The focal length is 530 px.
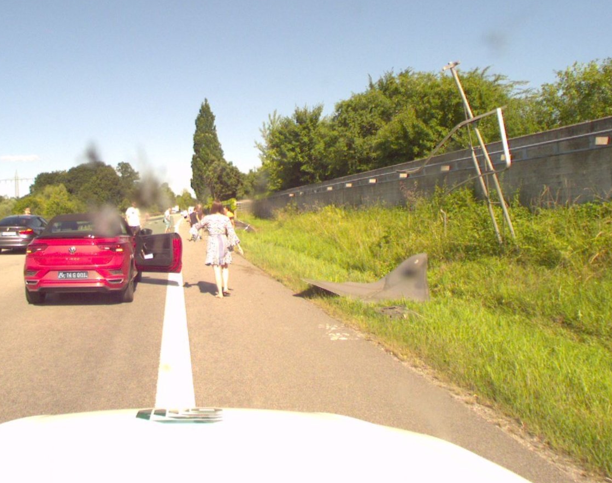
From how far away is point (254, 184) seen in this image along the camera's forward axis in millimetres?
53896

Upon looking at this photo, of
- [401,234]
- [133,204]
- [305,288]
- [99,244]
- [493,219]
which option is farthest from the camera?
[133,204]

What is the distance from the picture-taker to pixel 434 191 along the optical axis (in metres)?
15.8

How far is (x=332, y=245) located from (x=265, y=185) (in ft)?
103

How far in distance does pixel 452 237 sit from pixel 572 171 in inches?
96.2

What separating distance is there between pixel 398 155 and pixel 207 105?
1908 inches

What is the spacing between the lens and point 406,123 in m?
19.3

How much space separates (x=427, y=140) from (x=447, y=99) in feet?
5.01

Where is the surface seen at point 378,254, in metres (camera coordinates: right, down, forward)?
(1.66, 0.30, 14.17)

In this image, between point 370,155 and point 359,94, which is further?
point 359,94

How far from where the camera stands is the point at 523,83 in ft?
75.9

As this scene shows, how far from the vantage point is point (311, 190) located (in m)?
27.1

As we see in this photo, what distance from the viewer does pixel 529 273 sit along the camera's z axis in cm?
962

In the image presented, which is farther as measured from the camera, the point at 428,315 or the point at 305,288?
the point at 305,288

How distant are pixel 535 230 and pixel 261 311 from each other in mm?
4977

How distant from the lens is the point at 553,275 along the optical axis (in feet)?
29.6

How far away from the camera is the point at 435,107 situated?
1881 cm

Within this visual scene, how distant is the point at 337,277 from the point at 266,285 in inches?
77.4

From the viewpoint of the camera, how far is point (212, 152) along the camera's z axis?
6430cm

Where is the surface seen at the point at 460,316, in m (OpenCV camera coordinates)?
(1.90, 0.95, 7.72)

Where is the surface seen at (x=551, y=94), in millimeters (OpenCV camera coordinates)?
(6047, -3792, 15458)

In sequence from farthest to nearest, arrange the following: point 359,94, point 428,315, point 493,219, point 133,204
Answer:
1. point 359,94
2. point 133,204
3. point 493,219
4. point 428,315

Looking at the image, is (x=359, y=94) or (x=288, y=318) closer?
(x=288, y=318)
